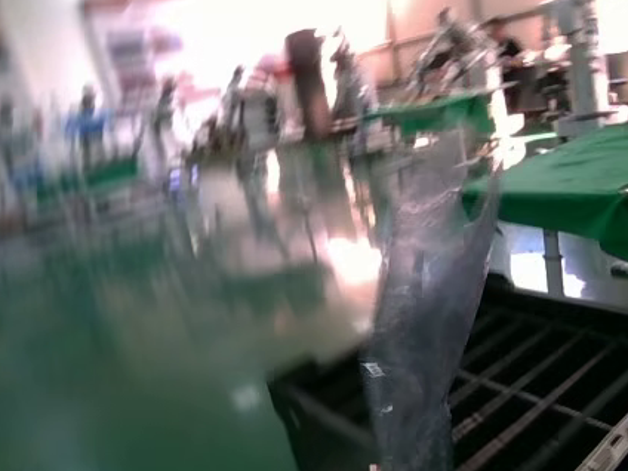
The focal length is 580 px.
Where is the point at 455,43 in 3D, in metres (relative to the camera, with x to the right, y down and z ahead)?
(1.462, -1.971, 5.995)

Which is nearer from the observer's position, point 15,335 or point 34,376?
point 34,376

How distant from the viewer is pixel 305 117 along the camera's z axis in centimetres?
827.0

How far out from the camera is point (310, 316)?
10.829 ft

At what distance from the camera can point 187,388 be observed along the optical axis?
109.80 inches

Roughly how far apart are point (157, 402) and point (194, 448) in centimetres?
49.2

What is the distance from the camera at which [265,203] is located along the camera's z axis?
6.194 meters

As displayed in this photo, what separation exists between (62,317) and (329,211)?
2381mm

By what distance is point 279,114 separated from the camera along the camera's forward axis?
16.090ft

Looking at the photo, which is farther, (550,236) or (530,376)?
(550,236)

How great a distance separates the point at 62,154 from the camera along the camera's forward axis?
6.510 m

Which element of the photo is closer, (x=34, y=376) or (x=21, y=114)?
(x=34, y=376)

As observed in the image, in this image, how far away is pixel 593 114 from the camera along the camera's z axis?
540.3cm

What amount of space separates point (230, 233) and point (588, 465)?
16.539 ft

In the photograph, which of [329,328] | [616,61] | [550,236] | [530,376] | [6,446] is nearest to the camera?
[530,376]

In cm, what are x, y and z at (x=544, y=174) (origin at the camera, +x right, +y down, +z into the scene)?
(75.4, -20.2, 185.9)

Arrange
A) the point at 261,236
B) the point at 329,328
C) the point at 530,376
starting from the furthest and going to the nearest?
the point at 261,236
the point at 329,328
the point at 530,376

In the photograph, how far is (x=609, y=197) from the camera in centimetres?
151.5

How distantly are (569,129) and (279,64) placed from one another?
13.415 ft

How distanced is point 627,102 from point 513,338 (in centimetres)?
626.5

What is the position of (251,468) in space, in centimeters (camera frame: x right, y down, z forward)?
(-22.8, 85.0, 209.4)

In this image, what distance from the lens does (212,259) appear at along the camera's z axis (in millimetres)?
4724

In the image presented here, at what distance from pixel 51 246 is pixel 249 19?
3824 millimetres
